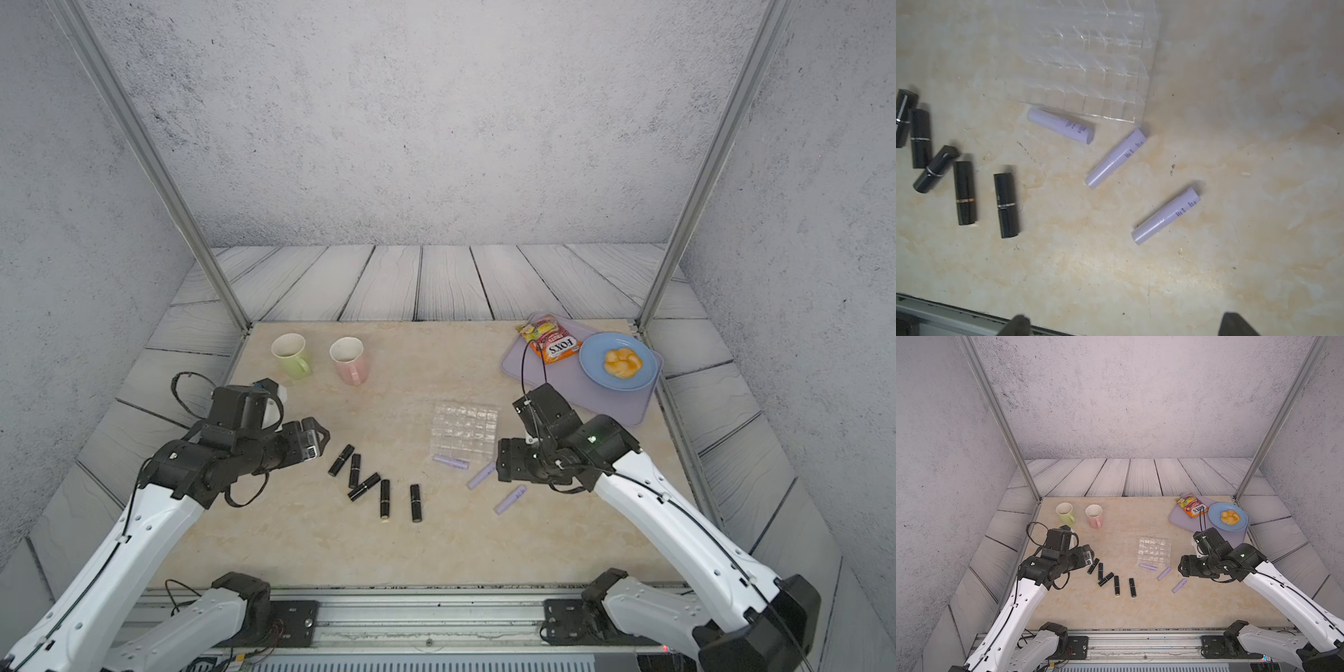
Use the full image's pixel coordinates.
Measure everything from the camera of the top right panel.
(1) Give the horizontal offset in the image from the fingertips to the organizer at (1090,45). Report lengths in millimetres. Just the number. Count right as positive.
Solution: -42
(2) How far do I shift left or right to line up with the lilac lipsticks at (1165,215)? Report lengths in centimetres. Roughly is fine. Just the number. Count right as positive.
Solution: 4
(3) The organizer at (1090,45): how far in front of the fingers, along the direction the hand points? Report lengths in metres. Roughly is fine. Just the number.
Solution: 0.24
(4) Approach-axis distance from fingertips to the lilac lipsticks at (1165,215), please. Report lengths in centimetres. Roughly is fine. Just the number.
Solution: 15
